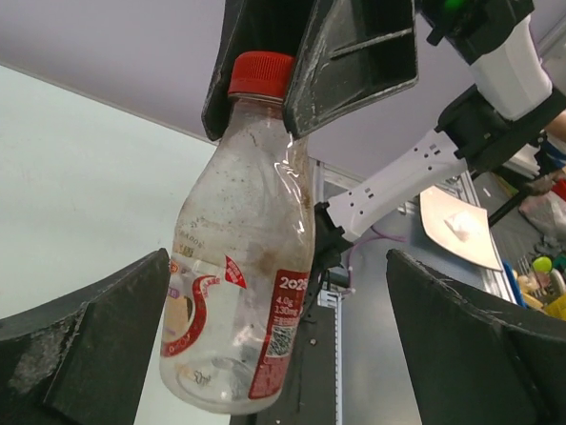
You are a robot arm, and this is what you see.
1. find the forward offset of the bottle from the fingertips along the approach axis
Answer in m.
0.010 m
2. depth from camera for the red cap
(1) 0.151 m
(2) 0.092 m
(1) 0.151 m
3. Straight-line distance, gripper fingertips to the reddish label @ column 289, row 290? Answer in m.
0.015 m
4. how far left-right is the red cap relative to the hand
Answer in m.
left by 0.006 m
